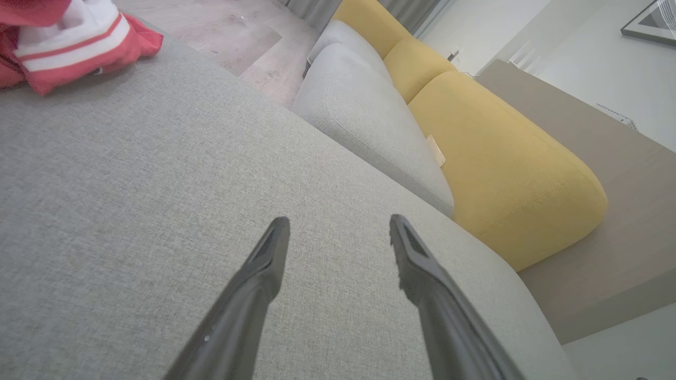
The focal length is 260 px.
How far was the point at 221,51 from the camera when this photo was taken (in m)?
1.241

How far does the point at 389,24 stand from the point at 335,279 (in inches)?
113.46

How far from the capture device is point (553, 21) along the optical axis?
59.64 inches

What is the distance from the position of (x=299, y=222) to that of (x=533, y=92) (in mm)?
1569

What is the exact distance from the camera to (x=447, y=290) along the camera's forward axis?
0.070m

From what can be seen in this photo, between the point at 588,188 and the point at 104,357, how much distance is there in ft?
3.276

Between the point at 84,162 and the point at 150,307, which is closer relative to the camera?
the point at 150,307

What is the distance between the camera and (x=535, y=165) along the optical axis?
750mm

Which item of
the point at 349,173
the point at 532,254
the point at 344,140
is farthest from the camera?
the point at 532,254

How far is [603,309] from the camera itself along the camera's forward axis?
73.9 cm

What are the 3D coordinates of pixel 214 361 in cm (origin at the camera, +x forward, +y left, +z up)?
(5.3, 2.6, -3.4)

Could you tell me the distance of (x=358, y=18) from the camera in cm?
244.8

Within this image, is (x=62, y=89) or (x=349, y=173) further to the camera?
(x=349, y=173)

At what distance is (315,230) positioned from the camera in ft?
0.846

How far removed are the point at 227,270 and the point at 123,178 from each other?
97 millimetres

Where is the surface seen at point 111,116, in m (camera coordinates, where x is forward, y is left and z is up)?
(0.198, 0.181, 0.068)

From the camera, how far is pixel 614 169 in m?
0.835

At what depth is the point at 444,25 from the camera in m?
2.589

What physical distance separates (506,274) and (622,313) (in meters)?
0.581

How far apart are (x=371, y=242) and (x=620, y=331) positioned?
1102mm

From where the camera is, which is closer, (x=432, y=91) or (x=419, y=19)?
(x=432, y=91)

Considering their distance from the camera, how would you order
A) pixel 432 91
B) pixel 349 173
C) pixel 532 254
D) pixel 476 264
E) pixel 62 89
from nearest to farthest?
pixel 62 89
pixel 349 173
pixel 476 264
pixel 532 254
pixel 432 91

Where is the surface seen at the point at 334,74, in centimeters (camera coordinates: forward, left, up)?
(90.3, 1.4, 44.7)
